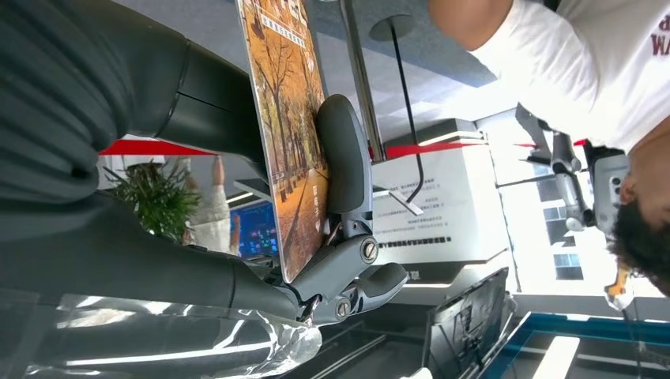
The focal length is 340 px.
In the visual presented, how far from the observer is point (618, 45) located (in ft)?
1.930

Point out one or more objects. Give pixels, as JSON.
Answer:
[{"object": "room key card", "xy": [288, 142]}]

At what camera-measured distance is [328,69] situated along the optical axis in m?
2.744

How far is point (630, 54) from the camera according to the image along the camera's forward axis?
58.3 centimetres

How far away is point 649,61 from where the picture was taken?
583 millimetres

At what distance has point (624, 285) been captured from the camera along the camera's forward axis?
55.72 inches

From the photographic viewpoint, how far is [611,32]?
59.4 centimetres
